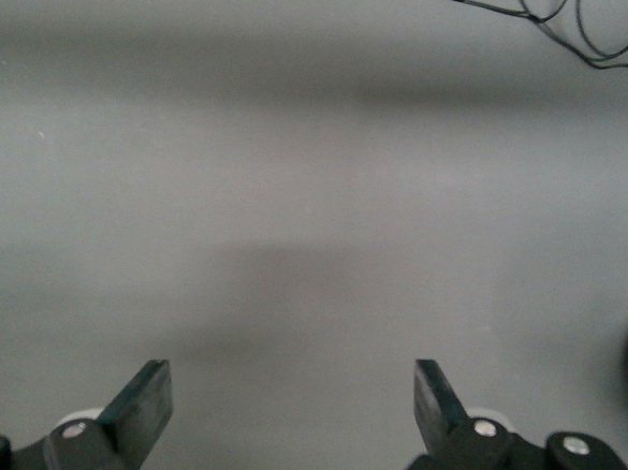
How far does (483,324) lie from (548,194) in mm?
205

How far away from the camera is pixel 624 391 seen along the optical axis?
0.609 metres

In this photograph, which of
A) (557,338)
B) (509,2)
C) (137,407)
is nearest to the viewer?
(137,407)

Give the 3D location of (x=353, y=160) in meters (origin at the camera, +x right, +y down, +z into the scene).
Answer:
(0.055, -0.104, 0.578)

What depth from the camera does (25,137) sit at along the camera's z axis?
58.3 centimetres

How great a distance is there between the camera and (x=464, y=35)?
558 millimetres

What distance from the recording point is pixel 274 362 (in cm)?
61.3

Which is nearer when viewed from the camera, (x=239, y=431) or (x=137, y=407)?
(x=137, y=407)

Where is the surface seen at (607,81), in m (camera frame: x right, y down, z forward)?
(0.401, -0.211, 0.561)

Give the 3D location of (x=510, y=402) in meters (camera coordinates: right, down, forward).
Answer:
(0.290, 0.248, 0.614)

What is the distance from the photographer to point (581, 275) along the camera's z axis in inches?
23.27

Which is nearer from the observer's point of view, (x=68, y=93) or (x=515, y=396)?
(x=68, y=93)

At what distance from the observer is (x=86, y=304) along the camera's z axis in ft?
1.996

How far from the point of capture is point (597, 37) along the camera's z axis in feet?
1.822

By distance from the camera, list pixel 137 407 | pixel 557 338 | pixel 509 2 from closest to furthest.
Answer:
pixel 137 407 < pixel 509 2 < pixel 557 338

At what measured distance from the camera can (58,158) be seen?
23.06 inches

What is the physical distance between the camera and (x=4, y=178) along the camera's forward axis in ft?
1.936

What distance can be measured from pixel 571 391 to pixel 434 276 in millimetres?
269

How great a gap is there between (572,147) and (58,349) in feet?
2.618

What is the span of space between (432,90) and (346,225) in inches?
8.67

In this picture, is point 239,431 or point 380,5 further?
point 239,431

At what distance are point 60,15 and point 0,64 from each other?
0.111 m

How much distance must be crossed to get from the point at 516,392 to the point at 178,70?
2.201 ft
